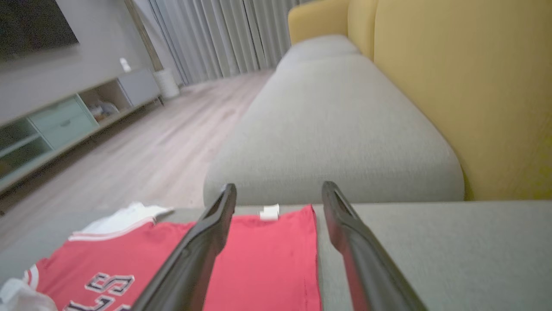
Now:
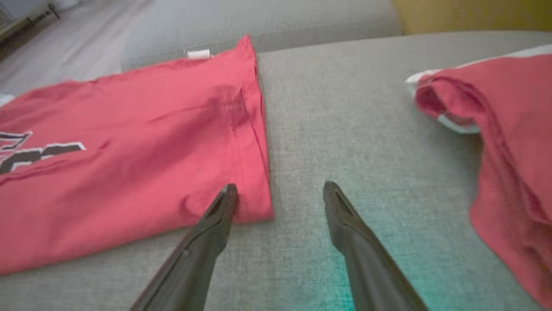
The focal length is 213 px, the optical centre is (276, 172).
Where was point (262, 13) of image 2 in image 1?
[323, 156]
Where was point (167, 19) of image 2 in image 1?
[245, 151]
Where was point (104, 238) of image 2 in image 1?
out of view
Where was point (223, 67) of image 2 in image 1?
[288, 240]
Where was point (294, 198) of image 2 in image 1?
out of view
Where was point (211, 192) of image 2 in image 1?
out of view
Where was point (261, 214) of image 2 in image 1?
out of view
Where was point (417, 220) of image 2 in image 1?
out of view
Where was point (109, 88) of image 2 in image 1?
hidden
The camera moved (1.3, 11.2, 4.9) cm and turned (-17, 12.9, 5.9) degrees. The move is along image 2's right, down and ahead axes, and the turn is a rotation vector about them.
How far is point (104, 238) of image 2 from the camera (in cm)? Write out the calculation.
Match in image 1: out of view, so can't triangulate
Depth by eye ≈ 10.7 cm
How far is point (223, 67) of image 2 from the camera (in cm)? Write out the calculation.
Match in image 1: (288, 240)
Lens distortion: small
With the camera's turn undone = (288, 240) rotated by (17, -12.9, -5.9) degrees = (244, 176)
Disparity in y = 176 − 67 = 109 px
Pixels from centre = 176 − 172 = 4 px
Depth = (focal length × move down − pixels from centre × move ahead) ÷ disparity = (213 × 11.2 − 4 × 4.9) ÷ 109 = (2385.6 − 19.6) ÷ 109 = 2366 ÷ 109 = 21.7 cm
